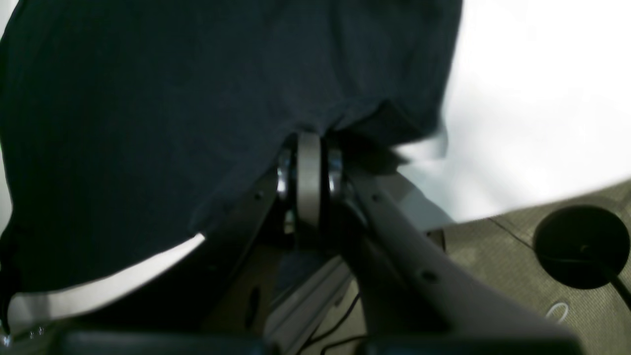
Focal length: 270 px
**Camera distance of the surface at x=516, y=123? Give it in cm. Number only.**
14.0

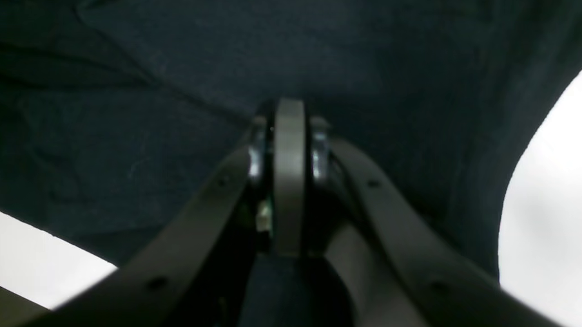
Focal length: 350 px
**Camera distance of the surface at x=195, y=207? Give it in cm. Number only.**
8.0

